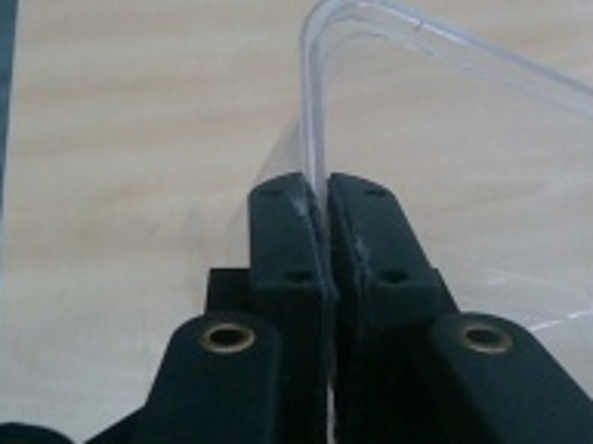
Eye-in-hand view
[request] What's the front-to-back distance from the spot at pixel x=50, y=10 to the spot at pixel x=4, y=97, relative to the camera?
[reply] roughly 756 mm
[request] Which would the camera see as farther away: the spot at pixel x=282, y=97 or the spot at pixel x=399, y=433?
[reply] the spot at pixel x=282, y=97
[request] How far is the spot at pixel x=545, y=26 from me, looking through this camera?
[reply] roughly 374 mm
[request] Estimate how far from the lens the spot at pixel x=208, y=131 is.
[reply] roughly 311 mm
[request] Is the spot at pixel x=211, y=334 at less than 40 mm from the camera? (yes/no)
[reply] no
